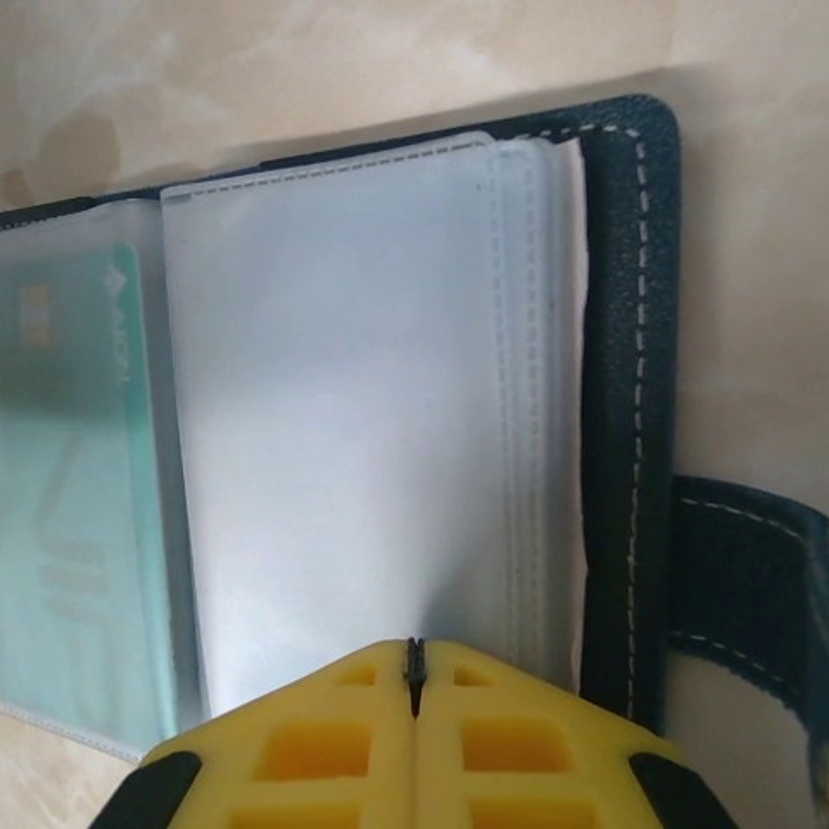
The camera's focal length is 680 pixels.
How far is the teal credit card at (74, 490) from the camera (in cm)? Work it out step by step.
Real span ≈ 8.9 cm
Edge pixels: (44, 256), (107, 748)
Apparent span = sqrt((107 - 44)^2 + (748 - 256)^2) = 496 px
Depth = focal length * real span / apparent span = 680 * 8.9 / 496 = 12.2 cm
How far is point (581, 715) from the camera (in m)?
0.07
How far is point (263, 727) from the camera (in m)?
0.07
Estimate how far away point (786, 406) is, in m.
0.07
